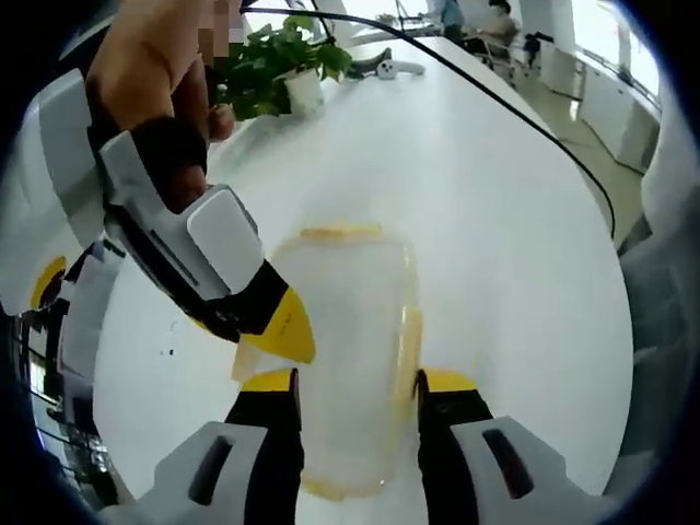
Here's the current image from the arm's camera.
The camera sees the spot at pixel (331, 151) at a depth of 13.6 inches.
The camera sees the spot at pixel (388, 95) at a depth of 16.4 inches.
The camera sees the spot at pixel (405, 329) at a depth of 7.3 inches.
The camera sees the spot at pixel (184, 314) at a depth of 10.7 inches.
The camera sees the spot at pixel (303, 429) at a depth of 6.4 inches.
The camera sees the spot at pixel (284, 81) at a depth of 14.3 inches.
